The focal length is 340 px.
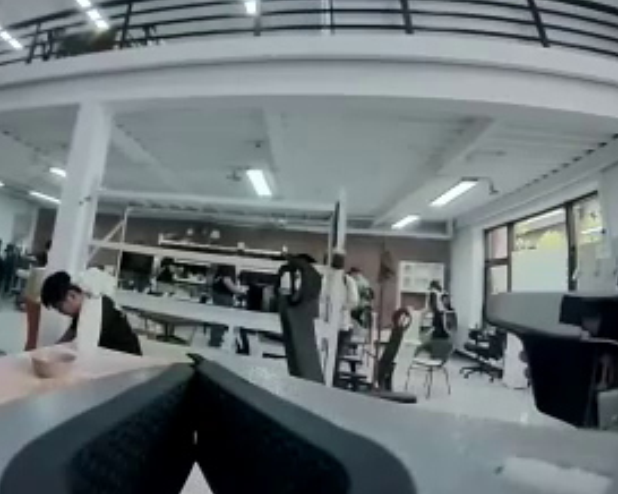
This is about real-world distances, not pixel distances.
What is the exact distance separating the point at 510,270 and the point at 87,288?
6.843 metres

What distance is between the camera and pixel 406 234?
261.00 inches

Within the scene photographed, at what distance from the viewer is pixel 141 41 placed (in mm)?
2648

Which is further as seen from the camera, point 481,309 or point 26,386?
point 481,309

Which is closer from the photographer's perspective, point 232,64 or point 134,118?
point 232,64

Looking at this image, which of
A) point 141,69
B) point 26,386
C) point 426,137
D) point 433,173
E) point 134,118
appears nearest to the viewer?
point 26,386

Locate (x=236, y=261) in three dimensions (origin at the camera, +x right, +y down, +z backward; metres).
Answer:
(-0.488, 0.109, -2.341)

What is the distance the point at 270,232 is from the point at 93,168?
483.6 cm

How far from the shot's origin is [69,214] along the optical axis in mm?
2214

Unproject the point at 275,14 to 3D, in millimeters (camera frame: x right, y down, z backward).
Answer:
(-187, -2012, -2600)

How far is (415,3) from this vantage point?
270.9 cm

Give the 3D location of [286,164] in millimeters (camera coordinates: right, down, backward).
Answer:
(-271, -1083, -4477)

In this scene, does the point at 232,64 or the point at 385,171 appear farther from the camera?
the point at 385,171

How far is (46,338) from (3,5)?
24.487 feet

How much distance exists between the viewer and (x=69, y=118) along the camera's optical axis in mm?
3096

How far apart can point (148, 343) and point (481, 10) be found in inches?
164.30

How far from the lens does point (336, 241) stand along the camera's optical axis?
235.2 centimetres

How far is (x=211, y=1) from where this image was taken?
281.5 centimetres

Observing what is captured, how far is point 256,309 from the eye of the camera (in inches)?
128.54

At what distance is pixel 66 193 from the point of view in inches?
87.53

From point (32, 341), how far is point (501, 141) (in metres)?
5.267

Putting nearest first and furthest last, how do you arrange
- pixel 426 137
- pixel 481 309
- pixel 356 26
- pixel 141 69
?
pixel 141 69, pixel 356 26, pixel 426 137, pixel 481 309

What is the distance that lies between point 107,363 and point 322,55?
2351 mm
